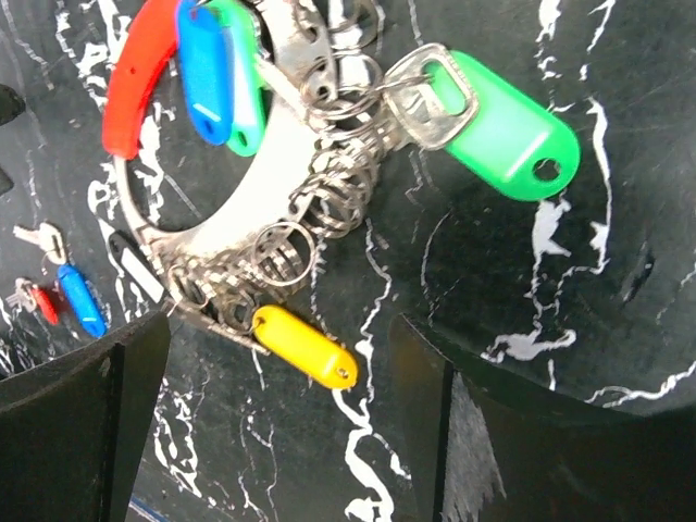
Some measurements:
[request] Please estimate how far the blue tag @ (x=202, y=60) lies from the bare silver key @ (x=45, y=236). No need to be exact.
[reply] 0.18 m.
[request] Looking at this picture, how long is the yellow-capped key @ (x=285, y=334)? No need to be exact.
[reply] 0.05 m.
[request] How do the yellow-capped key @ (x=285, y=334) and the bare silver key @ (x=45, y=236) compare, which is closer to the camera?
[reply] The yellow-capped key.
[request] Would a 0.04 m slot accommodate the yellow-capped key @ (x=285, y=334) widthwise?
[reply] Yes.
